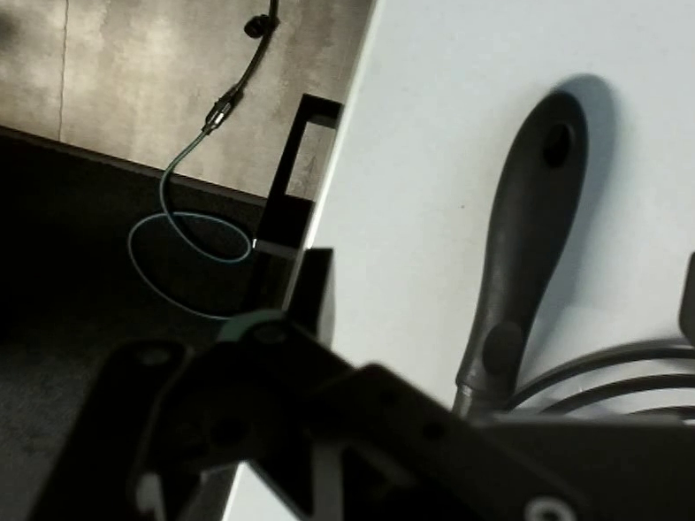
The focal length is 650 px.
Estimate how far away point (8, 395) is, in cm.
153.6
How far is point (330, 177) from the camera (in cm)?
24.0
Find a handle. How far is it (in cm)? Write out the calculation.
Pixel: (543, 172)
Edges: (486, 247), (556, 264)
Size in pixels = √((556 − 486)² + (264 − 247)²) = 72 px
True size ≈ 2.6 cm
Distance = focal length × true size ÷ size in pixels = 650 × 2.6 ÷ 72 = 23.5 cm
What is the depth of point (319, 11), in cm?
106.1
